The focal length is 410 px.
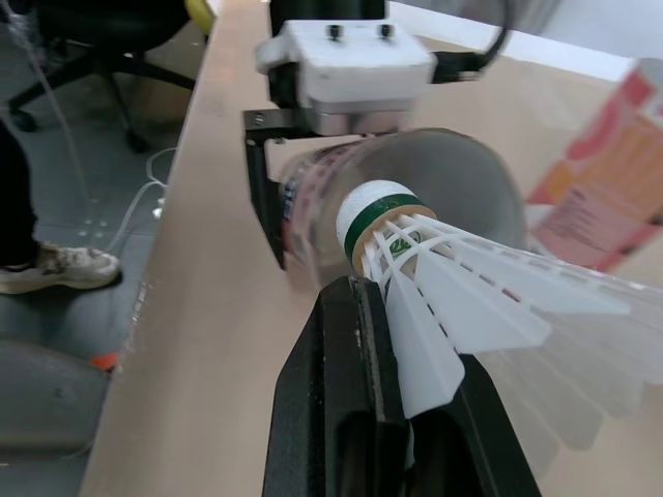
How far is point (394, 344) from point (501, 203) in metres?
0.097

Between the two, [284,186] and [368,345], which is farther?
[284,186]

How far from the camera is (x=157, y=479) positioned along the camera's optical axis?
0.581 ft

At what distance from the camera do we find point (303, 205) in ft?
0.502

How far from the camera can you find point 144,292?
0.230m

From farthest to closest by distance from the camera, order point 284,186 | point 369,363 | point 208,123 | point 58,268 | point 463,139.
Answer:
point 58,268
point 208,123
point 284,186
point 463,139
point 369,363

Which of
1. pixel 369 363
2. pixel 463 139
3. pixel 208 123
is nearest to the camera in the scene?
pixel 369 363

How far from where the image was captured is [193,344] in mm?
218

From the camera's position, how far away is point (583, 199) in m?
0.244

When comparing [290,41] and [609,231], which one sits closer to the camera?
[290,41]

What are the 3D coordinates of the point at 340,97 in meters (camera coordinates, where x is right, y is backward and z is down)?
(0.003, -0.139, -0.052)

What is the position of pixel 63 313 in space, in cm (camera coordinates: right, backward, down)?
(-62.4, -94.7, 14.9)

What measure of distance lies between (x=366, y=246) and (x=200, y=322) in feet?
0.495

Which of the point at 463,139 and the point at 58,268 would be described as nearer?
the point at 463,139

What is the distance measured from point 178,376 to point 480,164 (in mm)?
172

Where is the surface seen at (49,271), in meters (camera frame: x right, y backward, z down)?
(-0.643, -0.925, 0.051)

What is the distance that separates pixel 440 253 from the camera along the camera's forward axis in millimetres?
86

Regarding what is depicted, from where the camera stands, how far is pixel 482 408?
59 millimetres

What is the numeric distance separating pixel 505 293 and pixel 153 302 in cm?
20.4

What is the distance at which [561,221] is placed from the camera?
259 mm

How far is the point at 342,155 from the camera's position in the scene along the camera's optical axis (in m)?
0.140

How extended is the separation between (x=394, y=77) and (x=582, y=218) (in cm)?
17.9
